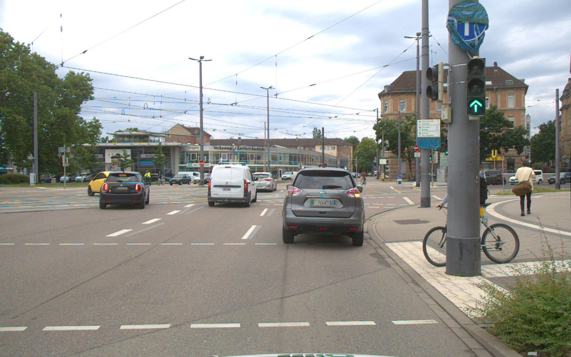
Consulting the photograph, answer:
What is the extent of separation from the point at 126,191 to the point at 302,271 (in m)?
12.6

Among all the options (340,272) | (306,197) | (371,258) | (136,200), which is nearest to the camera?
(340,272)

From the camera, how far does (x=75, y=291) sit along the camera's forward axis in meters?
6.25

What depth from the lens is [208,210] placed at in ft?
62.4

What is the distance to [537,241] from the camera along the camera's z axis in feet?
33.8

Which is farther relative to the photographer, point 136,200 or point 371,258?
point 136,200

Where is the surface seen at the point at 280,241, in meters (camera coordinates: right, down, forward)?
(-0.23, 1.47, 11.28)

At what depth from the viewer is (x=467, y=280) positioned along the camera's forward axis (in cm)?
700

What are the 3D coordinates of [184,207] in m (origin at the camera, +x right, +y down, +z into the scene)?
(-4.48, 1.29, 20.40)

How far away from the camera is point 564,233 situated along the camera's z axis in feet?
36.7

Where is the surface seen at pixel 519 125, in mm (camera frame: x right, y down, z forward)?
(35467, -7310, 74333)

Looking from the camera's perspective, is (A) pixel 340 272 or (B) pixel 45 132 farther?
(B) pixel 45 132

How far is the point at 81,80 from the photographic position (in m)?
77.1

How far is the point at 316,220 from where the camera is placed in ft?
32.0

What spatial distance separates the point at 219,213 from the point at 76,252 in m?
8.86

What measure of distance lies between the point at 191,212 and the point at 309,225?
31.1 ft

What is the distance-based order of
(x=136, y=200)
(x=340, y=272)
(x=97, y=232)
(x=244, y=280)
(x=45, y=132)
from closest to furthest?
(x=244, y=280)
(x=340, y=272)
(x=97, y=232)
(x=136, y=200)
(x=45, y=132)

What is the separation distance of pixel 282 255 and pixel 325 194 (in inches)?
57.6

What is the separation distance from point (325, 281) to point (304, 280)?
1.03 feet

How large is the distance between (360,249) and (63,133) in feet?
241

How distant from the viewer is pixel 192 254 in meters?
9.16

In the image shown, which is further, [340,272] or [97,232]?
[97,232]

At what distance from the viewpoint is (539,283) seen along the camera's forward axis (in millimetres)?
4352
